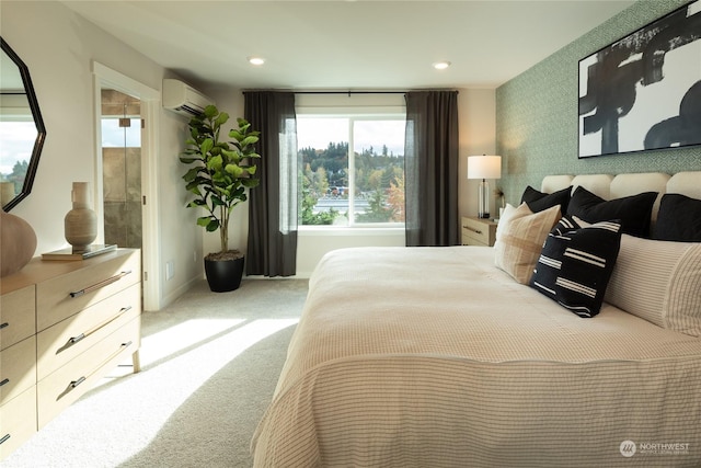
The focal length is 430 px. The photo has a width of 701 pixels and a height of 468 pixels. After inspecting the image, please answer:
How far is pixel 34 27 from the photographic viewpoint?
8.04 feet

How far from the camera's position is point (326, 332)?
1.46 metres

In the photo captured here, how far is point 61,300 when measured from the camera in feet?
6.49

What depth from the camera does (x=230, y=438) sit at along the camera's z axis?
6.61 ft

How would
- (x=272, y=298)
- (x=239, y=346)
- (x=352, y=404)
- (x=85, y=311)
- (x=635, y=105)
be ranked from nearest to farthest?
(x=352, y=404) → (x=85, y=311) → (x=635, y=105) → (x=239, y=346) → (x=272, y=298)

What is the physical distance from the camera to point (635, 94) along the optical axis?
267 centimetres

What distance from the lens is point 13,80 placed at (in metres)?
2.22

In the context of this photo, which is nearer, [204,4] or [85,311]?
[85,311]

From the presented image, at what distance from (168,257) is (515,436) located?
3992 mm

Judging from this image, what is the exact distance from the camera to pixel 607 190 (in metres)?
2.86

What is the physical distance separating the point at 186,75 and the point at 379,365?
14.3 ft

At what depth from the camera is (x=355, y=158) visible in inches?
218

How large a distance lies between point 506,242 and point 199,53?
3.12 meters

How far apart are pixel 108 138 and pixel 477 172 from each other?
4038 mm

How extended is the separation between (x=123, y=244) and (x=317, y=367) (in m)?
4.37

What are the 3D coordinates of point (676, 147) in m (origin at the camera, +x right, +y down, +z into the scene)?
(1.82, -0.48, 2.38)

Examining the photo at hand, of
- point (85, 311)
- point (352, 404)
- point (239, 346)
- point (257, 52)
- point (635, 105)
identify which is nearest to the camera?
point (352, 404)

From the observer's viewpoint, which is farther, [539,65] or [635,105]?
[539,65]

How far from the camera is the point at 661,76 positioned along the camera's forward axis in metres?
2.46

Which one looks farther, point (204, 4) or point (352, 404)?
point (204, 4)

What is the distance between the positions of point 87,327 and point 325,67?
321 centimetres

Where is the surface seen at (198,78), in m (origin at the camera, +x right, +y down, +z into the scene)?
(-1.69, -1.73, 4.75)

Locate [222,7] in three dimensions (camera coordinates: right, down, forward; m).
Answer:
(-0.84, -1.50, 2.82)
